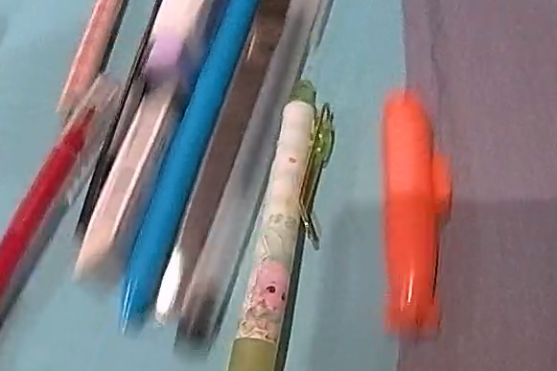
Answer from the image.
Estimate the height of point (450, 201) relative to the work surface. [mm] 0 mm
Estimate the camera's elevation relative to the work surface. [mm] 138 mm
